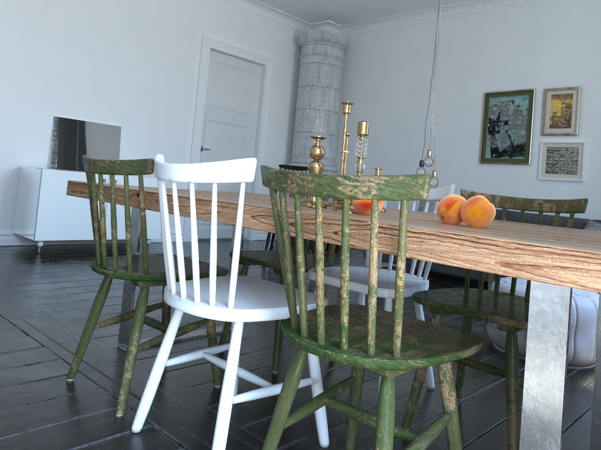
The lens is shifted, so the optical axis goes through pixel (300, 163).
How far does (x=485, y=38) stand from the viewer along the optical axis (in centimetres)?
598

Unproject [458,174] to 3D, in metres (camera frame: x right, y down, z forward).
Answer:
(1.85, 0.13, 6.05)

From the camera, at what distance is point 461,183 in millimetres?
6024

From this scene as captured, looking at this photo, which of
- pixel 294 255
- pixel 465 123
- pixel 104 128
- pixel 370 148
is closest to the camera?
pixel 294 255

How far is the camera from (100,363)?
2.06 metres

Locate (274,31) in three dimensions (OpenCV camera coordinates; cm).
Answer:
(-36, -181, 705)

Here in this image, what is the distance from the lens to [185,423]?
1.62 m

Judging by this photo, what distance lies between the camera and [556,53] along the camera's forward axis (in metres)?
5.43

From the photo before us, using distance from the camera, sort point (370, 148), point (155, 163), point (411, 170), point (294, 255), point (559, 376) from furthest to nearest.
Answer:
point (370, 148)
point (411, 170)
point (294, 255)
point (155, 163)
point (559, 376)

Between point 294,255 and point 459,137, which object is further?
point 459,137

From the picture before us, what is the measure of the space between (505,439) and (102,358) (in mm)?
1545

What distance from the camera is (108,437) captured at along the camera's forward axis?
4.95ft

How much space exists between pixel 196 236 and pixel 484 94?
5.23 meters

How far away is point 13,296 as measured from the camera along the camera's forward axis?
9.76 feet

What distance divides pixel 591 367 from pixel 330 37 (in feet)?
17.1

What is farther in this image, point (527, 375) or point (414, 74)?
point (414, 74)

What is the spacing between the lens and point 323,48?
22.8 feet

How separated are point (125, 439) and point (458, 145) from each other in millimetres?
5256

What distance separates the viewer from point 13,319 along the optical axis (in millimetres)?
2549

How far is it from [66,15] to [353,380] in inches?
188

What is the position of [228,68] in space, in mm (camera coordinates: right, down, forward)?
(-922, -1206, 6573)

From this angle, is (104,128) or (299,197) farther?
(104,128)

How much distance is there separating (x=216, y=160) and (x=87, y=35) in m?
2.10
